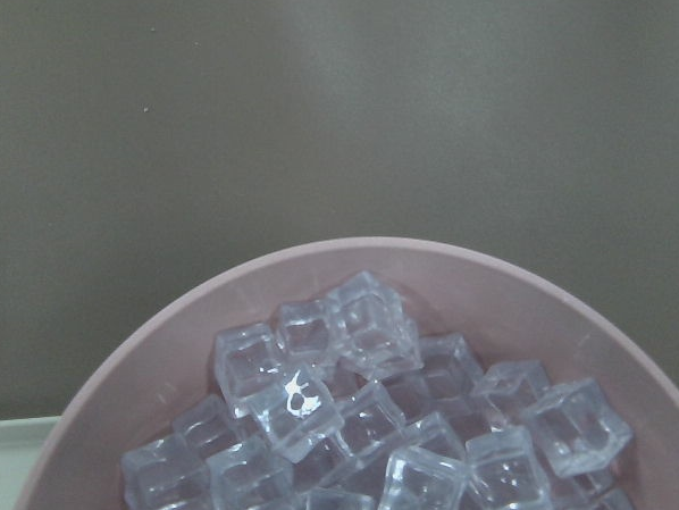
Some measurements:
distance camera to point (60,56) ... 30.9 cm
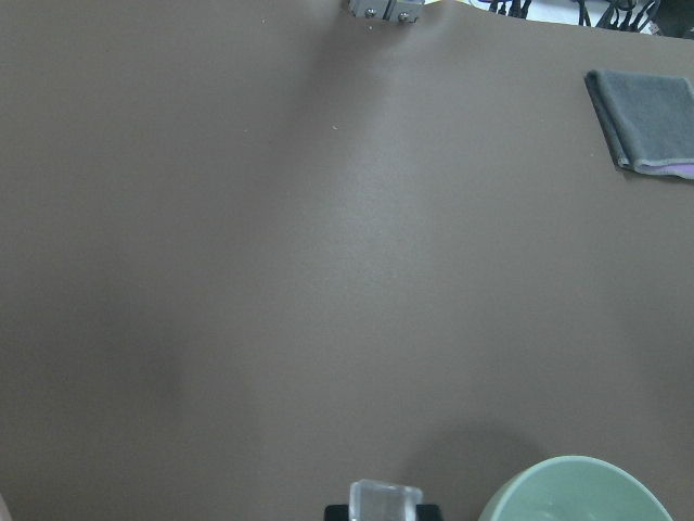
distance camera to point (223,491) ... 28.9 cm
